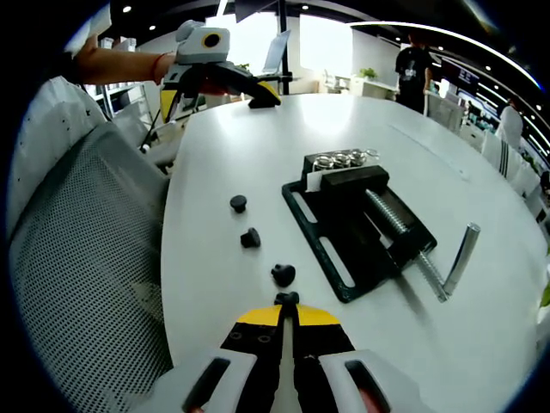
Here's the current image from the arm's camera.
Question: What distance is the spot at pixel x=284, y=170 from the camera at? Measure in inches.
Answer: Roughly 10.0in from the viewpoint.

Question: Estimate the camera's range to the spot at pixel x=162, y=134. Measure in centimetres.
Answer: Somewhere near 270.4cm.

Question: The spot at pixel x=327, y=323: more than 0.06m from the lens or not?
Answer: yes

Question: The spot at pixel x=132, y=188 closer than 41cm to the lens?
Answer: yes

